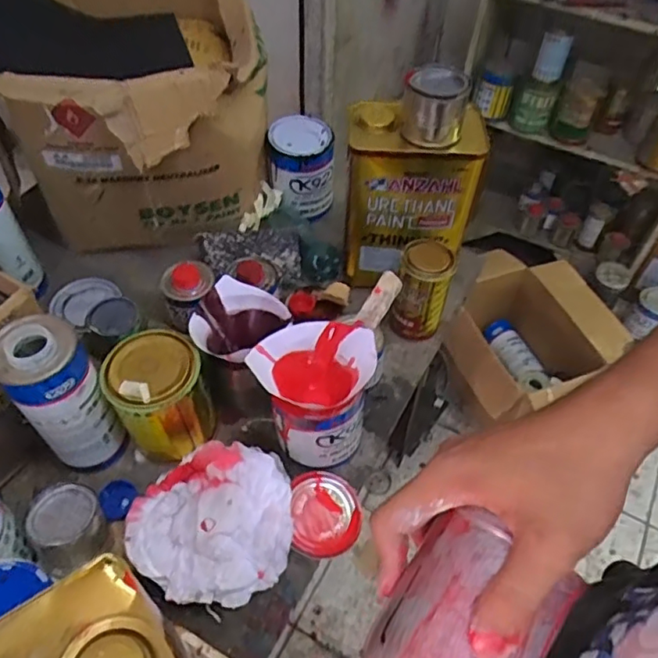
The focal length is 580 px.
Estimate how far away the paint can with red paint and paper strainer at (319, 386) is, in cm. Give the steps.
Edges: (314, 321), (314, 468)
True span ~ 16.7 cm
Span in the image = 468 - 321 = 147 px
Distance from the camera = focal length * true span / span in the image = 580 * 16.7 / 147 = 65.9 cm
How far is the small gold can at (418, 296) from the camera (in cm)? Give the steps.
Edges: (433, 239), (411, 340)
True span ~ 14.1 cm
Span in the image = sqrt((433 - 411)**2 + (340 - 239)**2) = 103 px
Distance from the camera = focal length * true span / span in the image = 580 * 14.1 / 103 = 79.4 cm
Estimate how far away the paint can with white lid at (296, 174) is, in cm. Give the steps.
Edges: (306, 115), (306, 220)
True span ~ 16.8 cm
Span in the image = 220 - 115 = 105 px
Distance from the camera = focal length * true span / span in the image = 580 * 16.8 / 105 = 92.8 cm
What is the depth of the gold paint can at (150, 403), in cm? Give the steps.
Edges: (127, 337), (197, 447)
True span ~ 15.2 cm
Span in the image = sqrt((197 - 127)**2 + (447 - 337)**2) = 130 px
Distance from the camera = focal length * true span / span in the image = 580 * 15.2 / 130 = 67.8 cm
